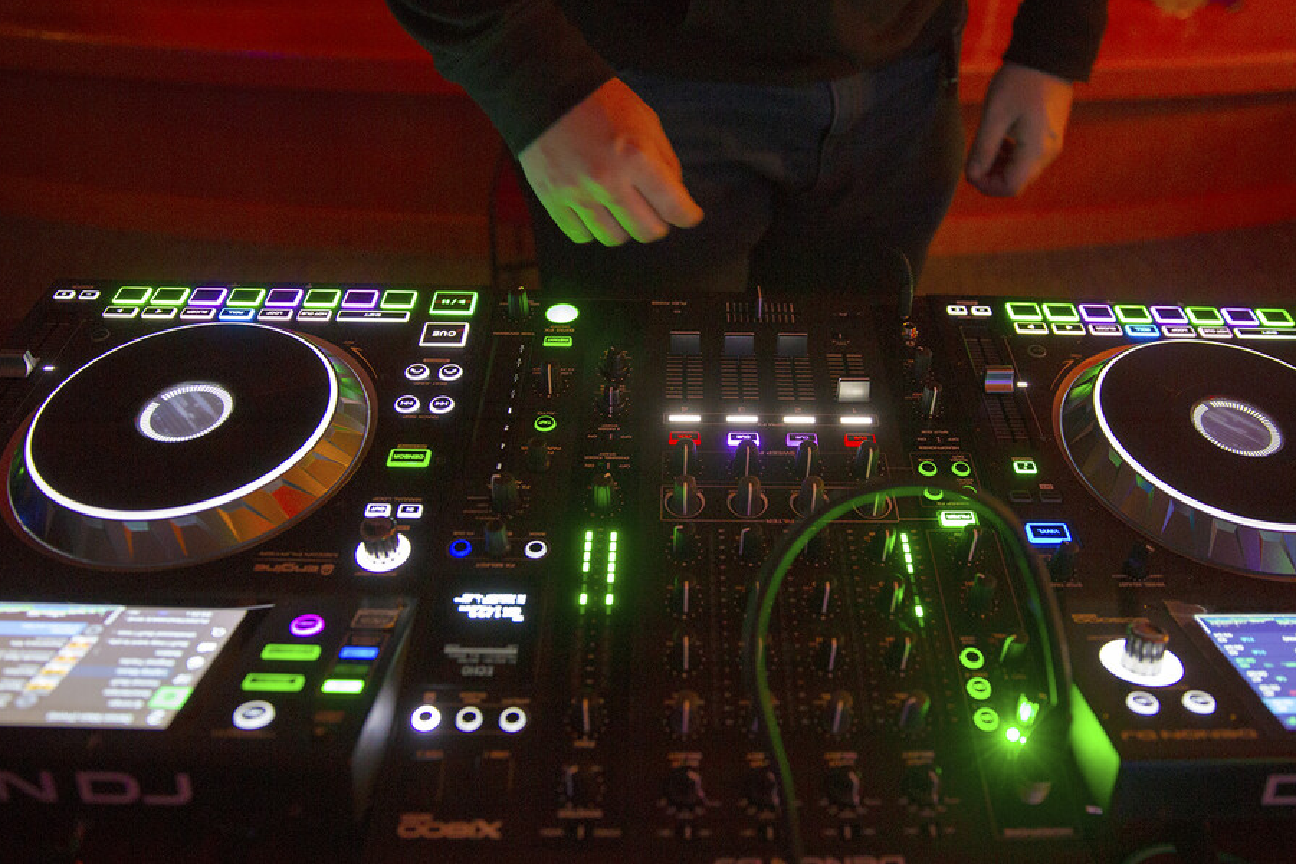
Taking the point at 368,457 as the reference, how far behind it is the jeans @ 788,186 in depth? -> about 26.3cm
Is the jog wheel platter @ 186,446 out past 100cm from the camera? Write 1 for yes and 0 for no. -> 0
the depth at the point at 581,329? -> about 70.7cm
